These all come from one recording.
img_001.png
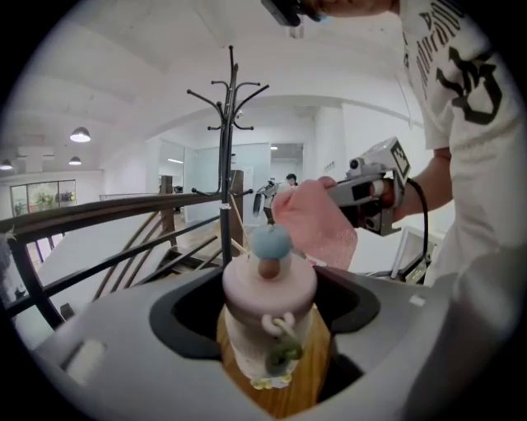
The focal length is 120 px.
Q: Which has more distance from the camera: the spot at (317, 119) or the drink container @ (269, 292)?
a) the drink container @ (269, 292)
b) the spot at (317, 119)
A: b)
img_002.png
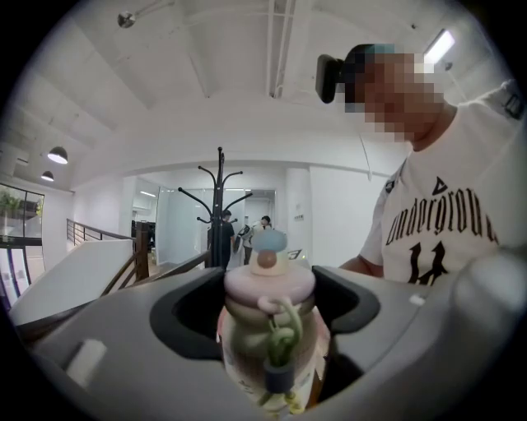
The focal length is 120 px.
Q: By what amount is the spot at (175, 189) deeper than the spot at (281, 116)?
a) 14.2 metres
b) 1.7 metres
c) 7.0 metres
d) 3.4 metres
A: b)
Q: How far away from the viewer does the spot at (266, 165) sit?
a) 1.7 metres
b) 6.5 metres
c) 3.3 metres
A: a)
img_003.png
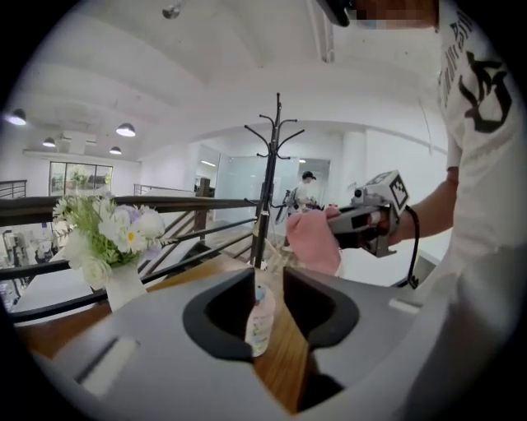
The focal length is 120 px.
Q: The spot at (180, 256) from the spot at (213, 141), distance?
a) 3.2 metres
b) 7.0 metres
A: a)
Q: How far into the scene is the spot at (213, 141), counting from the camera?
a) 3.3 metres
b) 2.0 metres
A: a)
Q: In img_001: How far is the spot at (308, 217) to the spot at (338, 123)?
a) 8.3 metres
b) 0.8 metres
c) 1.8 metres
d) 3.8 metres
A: c)
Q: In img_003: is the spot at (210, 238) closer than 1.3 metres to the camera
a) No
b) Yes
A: a)
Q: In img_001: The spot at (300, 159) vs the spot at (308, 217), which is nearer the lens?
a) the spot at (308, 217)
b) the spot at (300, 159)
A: a)
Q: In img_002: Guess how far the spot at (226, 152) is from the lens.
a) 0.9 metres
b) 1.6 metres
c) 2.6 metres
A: b)
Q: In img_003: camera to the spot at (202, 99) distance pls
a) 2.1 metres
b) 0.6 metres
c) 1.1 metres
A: a)
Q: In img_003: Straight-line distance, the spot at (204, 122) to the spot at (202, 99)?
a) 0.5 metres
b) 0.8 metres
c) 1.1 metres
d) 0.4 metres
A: b)
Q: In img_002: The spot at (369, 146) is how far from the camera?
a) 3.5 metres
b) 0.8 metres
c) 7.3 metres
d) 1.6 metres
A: d)
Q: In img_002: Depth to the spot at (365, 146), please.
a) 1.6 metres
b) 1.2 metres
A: a)
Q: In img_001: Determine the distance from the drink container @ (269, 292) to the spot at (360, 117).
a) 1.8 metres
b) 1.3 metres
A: a)
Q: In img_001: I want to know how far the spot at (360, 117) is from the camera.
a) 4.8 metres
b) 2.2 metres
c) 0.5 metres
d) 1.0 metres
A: d)
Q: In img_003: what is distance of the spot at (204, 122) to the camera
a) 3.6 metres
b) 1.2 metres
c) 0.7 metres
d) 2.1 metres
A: d)
